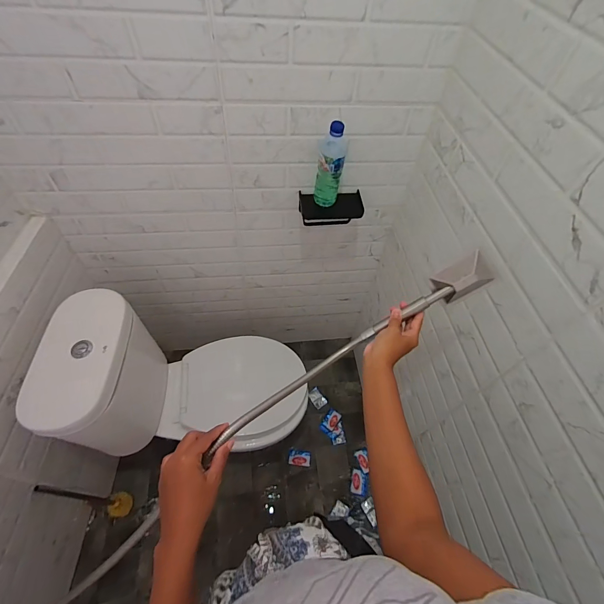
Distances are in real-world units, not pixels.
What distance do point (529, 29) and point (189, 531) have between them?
840 mm

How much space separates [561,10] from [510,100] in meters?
0.119

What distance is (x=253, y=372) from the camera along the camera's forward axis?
109.3cm

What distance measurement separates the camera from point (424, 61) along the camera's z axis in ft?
2.317

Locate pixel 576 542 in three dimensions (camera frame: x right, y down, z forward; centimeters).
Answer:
(41.1, 36.0, 49.4)

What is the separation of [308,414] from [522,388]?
38.66 inches

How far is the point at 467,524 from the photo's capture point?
0.766 m

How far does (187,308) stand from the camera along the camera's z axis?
51.71 inches

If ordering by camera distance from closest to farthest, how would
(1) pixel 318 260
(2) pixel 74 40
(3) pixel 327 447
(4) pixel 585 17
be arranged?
(4) pixel 585 17 → (2) pixel 74 40 → (1) pixel 318 260 → (3) pixel 327 447

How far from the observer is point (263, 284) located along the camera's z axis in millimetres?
1270

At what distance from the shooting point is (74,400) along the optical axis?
2.381ft

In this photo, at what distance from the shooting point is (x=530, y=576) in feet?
1.924

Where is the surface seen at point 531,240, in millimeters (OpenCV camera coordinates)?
(374, -101, 539)

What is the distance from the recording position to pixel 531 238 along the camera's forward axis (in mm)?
539

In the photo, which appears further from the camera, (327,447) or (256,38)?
(327,447)

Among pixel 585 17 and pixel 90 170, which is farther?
pixel 90 170

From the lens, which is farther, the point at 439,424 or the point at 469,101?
the point at 439,424

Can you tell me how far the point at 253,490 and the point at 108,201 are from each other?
3.632ft

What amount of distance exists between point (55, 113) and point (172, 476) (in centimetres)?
78.8

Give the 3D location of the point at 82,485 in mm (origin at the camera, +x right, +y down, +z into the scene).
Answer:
(-700, 583, 1052)

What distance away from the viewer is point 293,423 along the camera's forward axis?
3.520ft

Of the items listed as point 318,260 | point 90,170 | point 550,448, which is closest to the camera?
point 550,448

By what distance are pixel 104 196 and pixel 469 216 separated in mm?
900
